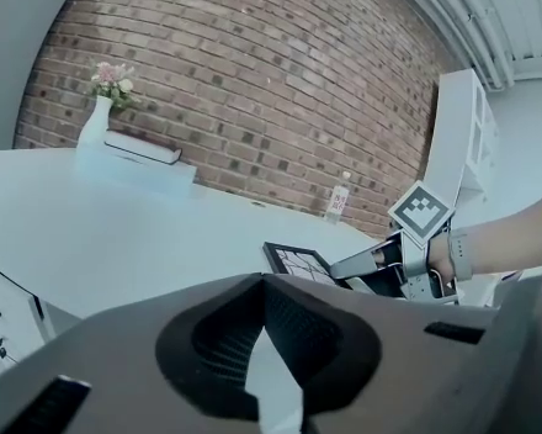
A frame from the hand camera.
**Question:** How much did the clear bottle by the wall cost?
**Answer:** Can't tell from the photo.

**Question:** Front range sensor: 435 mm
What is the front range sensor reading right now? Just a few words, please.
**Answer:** 435 mm

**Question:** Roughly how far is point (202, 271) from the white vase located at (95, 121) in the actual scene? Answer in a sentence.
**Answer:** It's about 0.603 meters.

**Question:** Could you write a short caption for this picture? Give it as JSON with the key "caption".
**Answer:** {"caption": "A hand-worn device with a square marker reaches over a white table beside a wall"}

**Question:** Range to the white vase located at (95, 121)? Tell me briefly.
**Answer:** 0.392 meters, roughly.

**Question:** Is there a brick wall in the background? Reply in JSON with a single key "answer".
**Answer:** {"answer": "yes"}

